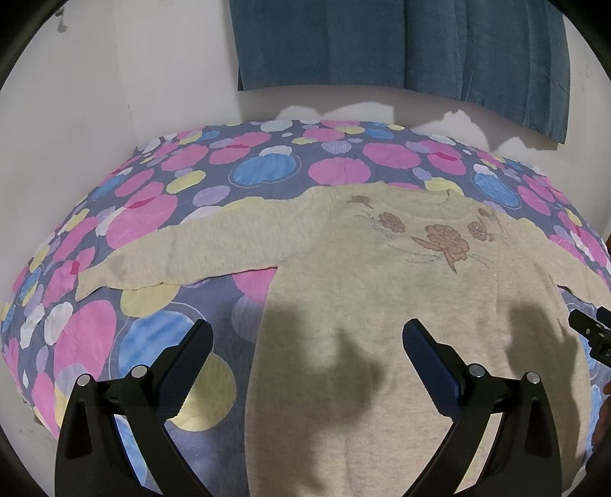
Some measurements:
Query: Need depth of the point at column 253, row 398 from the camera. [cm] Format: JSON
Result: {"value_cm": 16}
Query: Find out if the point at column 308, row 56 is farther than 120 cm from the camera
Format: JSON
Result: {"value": false}
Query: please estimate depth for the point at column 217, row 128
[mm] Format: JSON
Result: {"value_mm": 732}
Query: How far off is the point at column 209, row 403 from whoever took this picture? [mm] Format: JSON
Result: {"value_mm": 161}
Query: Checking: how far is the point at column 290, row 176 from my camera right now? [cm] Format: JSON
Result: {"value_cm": 46}
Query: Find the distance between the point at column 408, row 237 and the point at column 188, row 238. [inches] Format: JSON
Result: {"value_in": 13}
